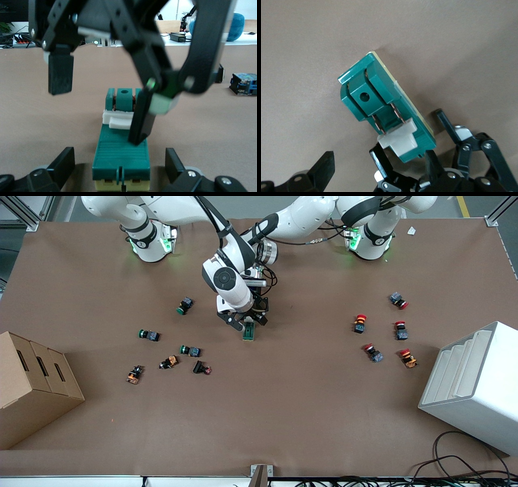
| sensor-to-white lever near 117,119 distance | 14 centimetres |
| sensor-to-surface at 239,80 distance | 27 centimetres |
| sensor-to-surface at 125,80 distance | 34 centimetres |
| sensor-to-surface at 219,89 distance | 30 centimetres |
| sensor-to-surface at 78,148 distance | 17 centimetres |
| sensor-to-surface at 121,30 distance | 9 centimetres |
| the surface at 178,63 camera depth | 46 centimetres |
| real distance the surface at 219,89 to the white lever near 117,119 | 25 centimetres |
